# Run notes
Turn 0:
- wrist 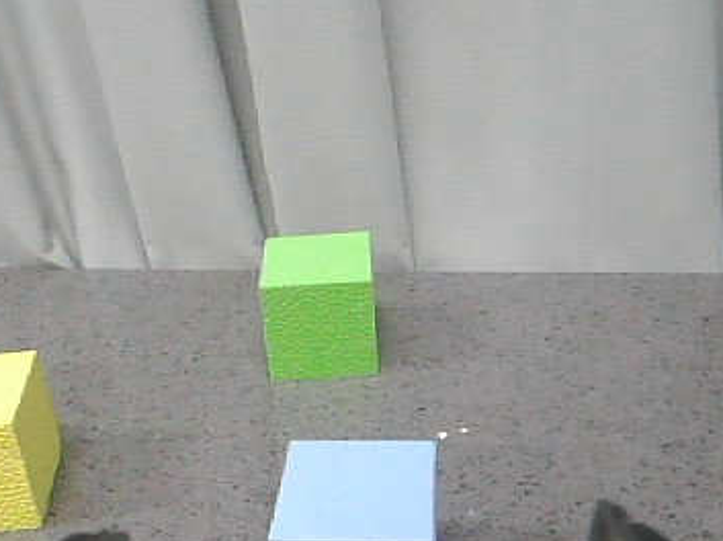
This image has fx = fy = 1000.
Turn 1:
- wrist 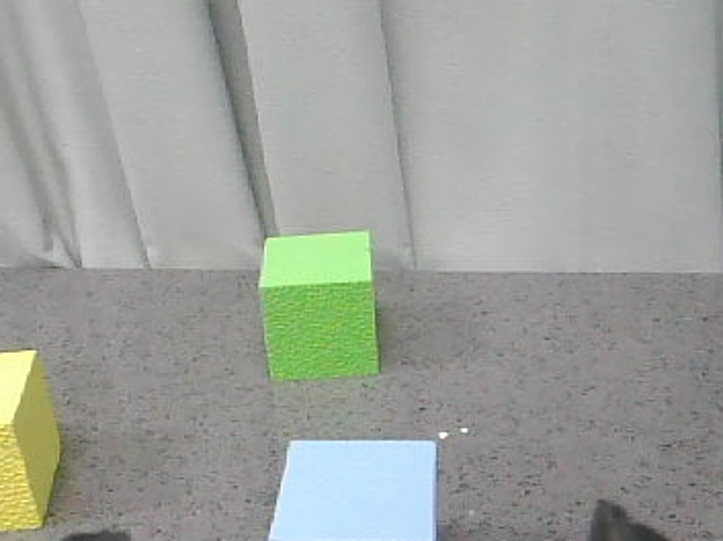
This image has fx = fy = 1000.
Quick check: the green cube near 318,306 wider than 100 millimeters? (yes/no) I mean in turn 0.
No
